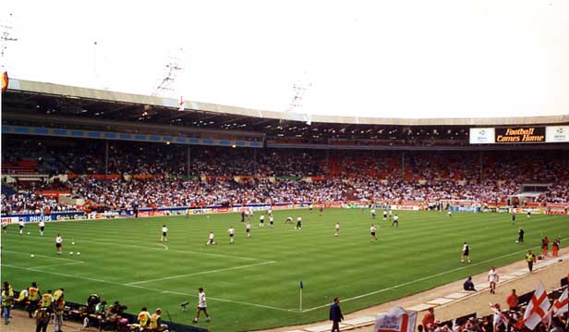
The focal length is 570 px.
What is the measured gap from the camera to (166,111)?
77000 millimetres

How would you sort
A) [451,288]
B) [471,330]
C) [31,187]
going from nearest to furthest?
[471,330], [451,288], [31,187]

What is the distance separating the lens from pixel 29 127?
7300 centimetres

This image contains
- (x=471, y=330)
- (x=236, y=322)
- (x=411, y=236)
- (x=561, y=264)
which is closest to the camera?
(x=471, y=330)

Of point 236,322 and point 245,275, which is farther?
point 245,275

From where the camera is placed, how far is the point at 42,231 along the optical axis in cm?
4844

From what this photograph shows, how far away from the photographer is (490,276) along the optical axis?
27266 millimetres

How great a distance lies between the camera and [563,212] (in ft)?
256

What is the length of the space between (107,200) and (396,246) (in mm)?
43429

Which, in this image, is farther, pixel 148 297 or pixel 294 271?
pixel 294 271

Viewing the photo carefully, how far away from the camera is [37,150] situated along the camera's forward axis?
76.7 m

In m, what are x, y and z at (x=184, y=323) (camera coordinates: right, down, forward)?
(-3.79, 5.94, 21.59)

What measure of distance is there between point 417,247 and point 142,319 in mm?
27261

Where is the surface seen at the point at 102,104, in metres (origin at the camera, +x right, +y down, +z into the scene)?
(-22.29, -7.49, 70.06)

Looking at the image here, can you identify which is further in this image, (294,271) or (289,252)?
(289,252)

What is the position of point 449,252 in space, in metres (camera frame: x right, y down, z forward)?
(11.65, 6.07, 40.31)

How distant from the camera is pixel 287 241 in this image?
148ft

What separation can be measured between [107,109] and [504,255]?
5296 cm

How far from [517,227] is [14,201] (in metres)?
54.5

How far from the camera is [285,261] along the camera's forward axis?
35.1m

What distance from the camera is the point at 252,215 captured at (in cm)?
7262

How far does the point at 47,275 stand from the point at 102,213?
38.0 m

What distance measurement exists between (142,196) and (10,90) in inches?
946
